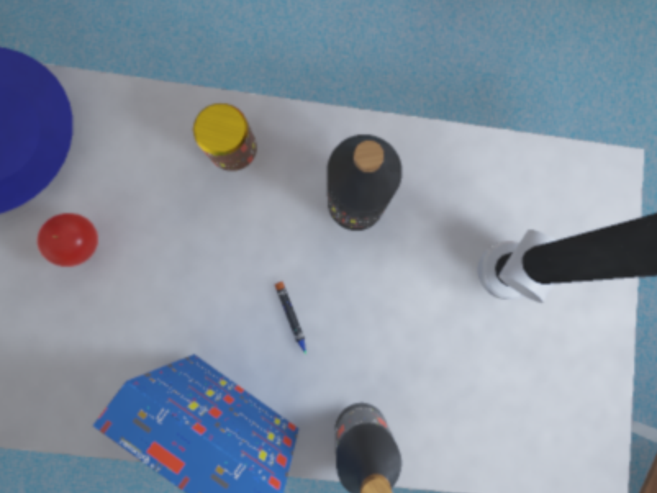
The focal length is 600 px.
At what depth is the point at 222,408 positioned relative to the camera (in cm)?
73.4

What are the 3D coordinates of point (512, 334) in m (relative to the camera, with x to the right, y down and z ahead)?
(0.279, 0.134, 0.907)

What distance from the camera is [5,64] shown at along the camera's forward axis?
0.931 meters

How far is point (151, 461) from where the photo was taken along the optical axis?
1.977 feet

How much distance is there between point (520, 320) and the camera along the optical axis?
0.908 m

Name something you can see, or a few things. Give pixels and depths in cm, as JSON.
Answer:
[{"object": "marker", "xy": [290, 315], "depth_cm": 89.7}, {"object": "bottle", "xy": [366, 456], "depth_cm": 67.0}, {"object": "box", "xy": [205, 439], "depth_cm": 60.4}]

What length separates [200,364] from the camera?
0.870m

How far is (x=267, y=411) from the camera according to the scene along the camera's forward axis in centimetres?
86.7

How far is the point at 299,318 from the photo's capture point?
91.0cm

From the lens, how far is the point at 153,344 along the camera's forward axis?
90.8 cm
